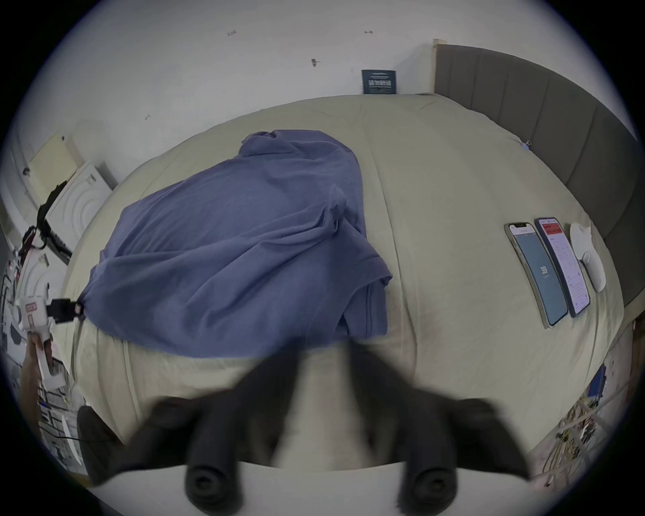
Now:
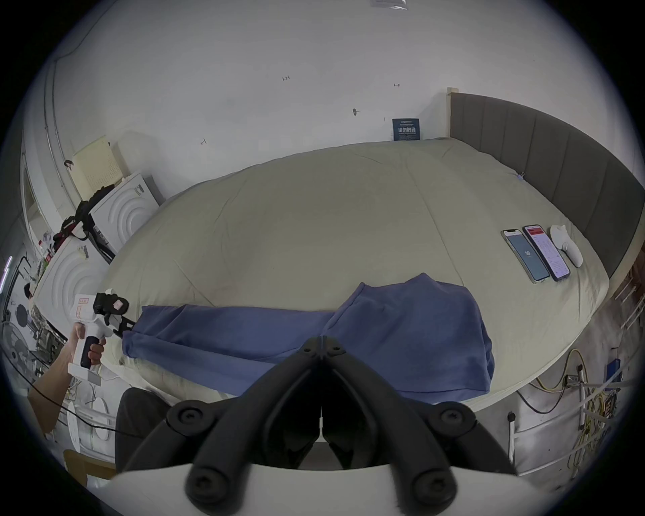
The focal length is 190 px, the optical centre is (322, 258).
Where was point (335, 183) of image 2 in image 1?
hidden
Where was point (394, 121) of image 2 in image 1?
[364, 72]
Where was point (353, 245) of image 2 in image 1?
hidden
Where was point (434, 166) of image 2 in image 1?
[405, 118]
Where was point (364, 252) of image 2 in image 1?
hidden
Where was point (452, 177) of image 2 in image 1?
[429, 133]
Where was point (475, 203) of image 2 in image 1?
[463, 172]
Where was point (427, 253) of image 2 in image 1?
hidden
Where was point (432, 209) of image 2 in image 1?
[386, 178]
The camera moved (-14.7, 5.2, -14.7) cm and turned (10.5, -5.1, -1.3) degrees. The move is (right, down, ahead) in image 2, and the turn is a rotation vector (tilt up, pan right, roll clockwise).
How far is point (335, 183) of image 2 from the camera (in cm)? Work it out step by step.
In image 1: hidden, so can't triangulate
Estimated depth ≈ 56.0 cm
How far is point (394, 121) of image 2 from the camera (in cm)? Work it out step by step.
In image 1: (364, 72)
Lens distortion: too large to triangulate
Estimated depth ≈ 89.4 cm
